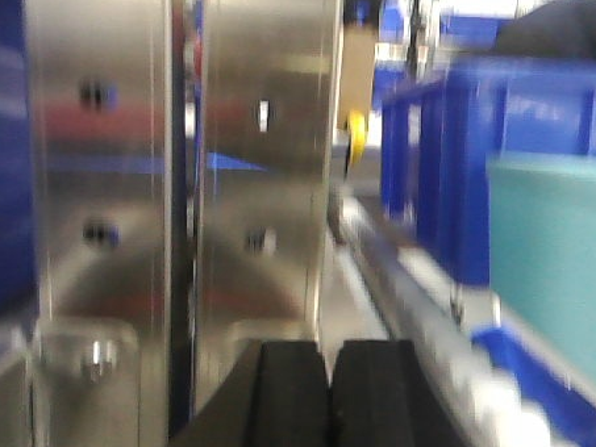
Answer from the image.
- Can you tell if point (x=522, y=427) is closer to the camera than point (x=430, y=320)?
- yes
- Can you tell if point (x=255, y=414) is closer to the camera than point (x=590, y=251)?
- yes
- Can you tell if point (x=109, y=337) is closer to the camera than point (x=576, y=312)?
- yes
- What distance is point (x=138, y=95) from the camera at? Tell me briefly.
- It's about 0.229 m away.
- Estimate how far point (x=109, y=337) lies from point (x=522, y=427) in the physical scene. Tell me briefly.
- Best guess: 0.195 m.
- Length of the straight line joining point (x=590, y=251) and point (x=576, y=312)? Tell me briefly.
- They're about 0.040 m apart.
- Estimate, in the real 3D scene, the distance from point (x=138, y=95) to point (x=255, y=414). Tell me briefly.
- About 0.161 m, straight-line.
